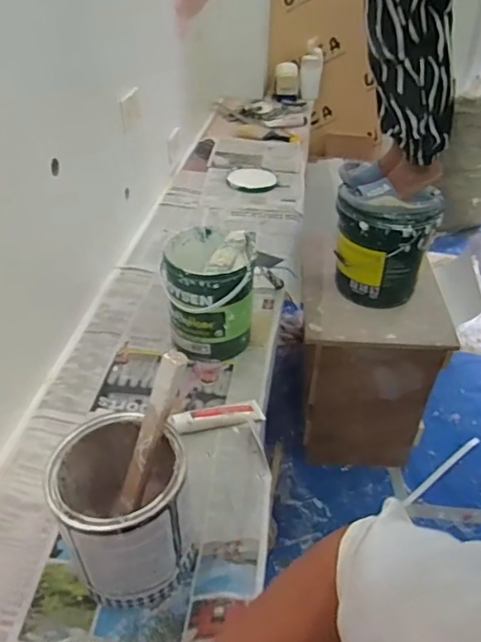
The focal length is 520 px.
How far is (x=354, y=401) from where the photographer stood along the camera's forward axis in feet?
5.758

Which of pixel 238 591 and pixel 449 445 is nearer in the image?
pixel 238 591

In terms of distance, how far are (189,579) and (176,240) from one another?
0.615 metres

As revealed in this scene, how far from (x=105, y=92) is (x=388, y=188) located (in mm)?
786

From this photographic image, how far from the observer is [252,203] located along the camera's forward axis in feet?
5.503

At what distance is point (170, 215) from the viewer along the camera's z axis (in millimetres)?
1596

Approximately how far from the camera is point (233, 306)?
1013 mm

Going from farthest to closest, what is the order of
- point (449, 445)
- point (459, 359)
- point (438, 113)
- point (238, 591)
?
point (459, 359) > point (449, 445) > point (438, 113) > point (238, 591)

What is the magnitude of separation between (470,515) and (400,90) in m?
1.454

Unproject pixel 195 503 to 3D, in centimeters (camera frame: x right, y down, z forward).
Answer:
(-6.9, 28.5, 83.4)

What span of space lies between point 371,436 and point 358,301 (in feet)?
1.651

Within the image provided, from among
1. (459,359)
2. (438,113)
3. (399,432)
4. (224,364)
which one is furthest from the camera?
(459,359)

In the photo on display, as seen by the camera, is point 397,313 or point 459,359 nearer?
point 397,313

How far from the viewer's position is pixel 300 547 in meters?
1.701

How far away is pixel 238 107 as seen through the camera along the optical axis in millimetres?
2420

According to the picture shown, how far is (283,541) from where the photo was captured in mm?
1775

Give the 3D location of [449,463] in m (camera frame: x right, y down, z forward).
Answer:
(0.818, 0.557, 2.006)

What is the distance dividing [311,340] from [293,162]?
755 millimetres

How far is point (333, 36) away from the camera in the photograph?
2491 mm

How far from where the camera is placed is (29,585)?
743mm

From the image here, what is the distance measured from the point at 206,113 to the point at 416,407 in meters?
1.681

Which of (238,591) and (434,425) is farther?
(434,425)

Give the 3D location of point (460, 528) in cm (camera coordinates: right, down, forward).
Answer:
(78.3, 73.7, 182.0)
